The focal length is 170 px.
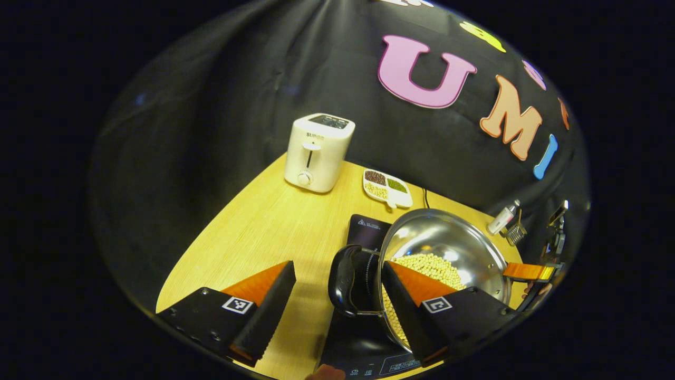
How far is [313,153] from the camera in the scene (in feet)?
1.040

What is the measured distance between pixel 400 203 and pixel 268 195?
0.324m

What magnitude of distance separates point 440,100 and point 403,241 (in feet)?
1.544

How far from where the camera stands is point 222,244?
0.648 feet

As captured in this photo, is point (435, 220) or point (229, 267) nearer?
point (229, 267)

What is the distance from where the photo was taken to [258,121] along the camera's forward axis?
0.461m

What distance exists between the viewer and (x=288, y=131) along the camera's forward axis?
519 mm

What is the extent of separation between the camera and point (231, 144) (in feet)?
1.478

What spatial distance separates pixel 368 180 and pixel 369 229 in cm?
24.1

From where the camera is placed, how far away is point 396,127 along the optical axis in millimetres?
462

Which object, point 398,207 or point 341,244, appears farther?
point 398,207

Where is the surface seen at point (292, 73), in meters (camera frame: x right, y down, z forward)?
(-0.140, -0.422, 0.385)

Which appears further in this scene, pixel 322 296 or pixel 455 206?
pixel 455 206

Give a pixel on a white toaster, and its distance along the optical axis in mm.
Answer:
(318,152), 314 mm

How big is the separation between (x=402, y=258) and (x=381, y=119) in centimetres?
43.6

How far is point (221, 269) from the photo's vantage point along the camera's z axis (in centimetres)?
16.5

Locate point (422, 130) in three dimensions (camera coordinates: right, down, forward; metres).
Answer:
(0.263, -0.218, 0.442)

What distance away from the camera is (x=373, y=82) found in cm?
38.6

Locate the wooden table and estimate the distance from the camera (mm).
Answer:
(263, 227), 253 mm

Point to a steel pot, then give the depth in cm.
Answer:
[447, 237], 23.9 cm

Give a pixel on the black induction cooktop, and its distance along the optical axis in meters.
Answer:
(364, 230), 0.256 meters
